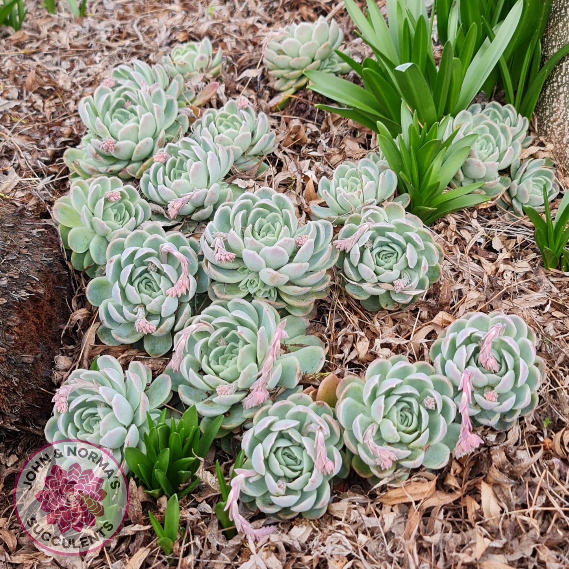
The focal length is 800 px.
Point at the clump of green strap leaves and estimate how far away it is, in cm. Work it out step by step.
Position in the image: (428, 166)
Endpoints: (401, 104), (456, 210)
Span in pixels = sqrt((456 - 401)**2 + (210 - 104)**2) = 119 px
Actual span ~ 15.3 cm
Depth = focal length * actual span / span in pixels = 800 * 15.3 / 119 = 102.9 cm
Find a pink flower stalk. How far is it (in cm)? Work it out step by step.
Position in the image: (265, 370)
Endpoints: (251, 408), (285, 321)
Span in pixels = sqrt((285 - 251)**2 + (408 - 321)**2) = 93 px
Actual span ~ 10.1 cm
Depth = focal length * actual span / span in pixels = 800 * 10.1 / 93 = 86.9 cm
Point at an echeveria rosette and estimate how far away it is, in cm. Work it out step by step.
Position in the image: (240, 358)
Endpoints: (173, 381), (315, 336)
Span in pixels = sqrt((315 - 173)**2 + (381 - 336)**2) = 149 px
Actual span ~ 16.9 cm
Depth = focal length * actual span / span in pixels = 800 * 16.9 / 149 = 90.7 cm
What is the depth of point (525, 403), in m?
0.857
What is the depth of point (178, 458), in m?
0.867
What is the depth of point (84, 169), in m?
1.088
